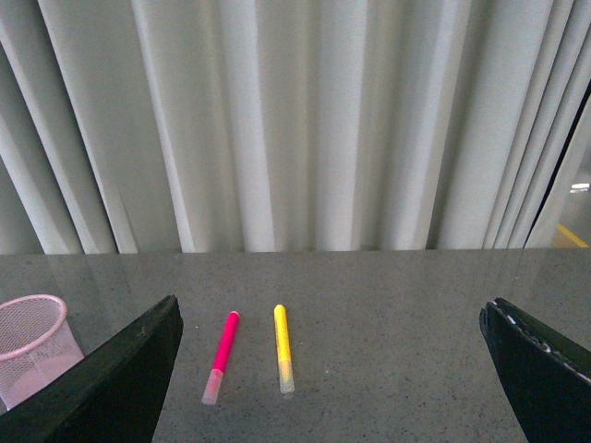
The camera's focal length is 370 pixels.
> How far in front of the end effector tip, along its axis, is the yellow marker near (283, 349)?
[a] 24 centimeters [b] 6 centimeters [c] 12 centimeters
a
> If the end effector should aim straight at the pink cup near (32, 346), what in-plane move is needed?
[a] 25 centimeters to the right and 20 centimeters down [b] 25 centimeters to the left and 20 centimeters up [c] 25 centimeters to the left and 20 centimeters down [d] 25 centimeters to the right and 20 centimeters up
c
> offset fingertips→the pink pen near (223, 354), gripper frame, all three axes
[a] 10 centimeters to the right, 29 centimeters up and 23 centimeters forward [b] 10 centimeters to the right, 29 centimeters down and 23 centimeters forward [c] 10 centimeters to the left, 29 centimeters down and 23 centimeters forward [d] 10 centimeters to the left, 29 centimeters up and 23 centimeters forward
c
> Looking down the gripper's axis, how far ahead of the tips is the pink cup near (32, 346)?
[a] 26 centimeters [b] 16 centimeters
b
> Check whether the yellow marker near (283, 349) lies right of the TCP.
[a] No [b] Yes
a
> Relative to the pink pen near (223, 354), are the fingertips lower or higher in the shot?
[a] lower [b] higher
b
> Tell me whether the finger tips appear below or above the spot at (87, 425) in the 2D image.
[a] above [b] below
a
